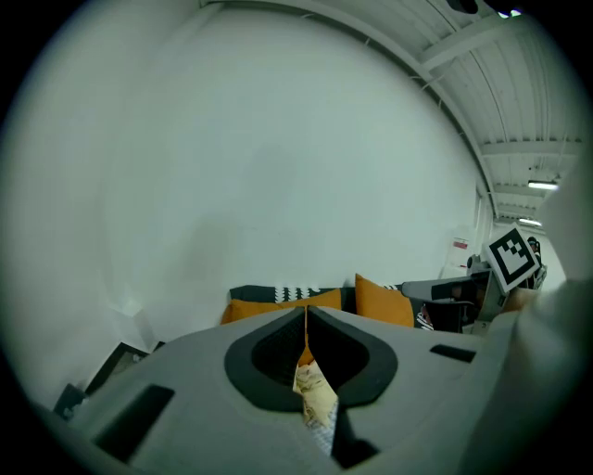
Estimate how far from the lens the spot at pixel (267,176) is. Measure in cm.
About 61.8 centimeters from the camera.

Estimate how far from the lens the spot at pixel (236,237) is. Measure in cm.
About 62.6 centimeters from the camera.

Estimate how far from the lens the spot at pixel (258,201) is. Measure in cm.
About 62.8 centimeters from the camera.

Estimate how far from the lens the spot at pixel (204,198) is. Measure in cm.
About 55.6 centimeters from the camera.

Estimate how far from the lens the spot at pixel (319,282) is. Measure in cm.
About 78.0 centimeters from the camera.

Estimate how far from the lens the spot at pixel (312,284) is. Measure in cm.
About 77.1 centimeters from the camera.

